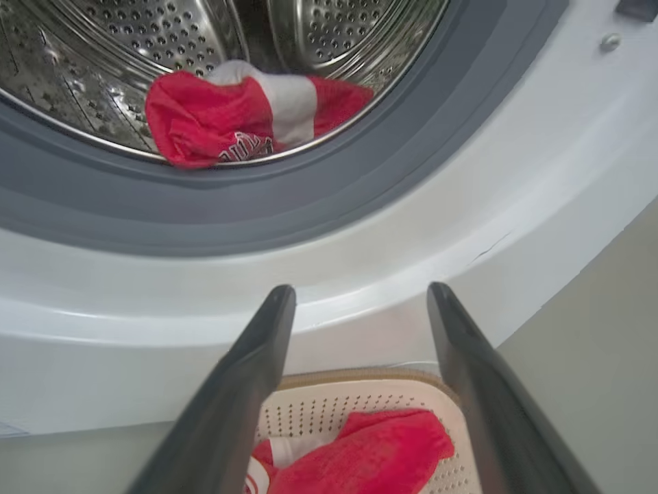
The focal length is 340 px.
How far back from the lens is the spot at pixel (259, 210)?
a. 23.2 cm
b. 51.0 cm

a

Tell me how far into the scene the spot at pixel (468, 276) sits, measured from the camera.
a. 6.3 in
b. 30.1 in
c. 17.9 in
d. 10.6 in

d

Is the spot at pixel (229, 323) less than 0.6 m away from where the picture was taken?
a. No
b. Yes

b

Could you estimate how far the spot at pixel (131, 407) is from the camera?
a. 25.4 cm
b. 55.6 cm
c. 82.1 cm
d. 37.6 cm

d

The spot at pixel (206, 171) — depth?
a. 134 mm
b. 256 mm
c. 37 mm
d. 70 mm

b

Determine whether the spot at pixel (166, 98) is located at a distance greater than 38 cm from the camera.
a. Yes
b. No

b

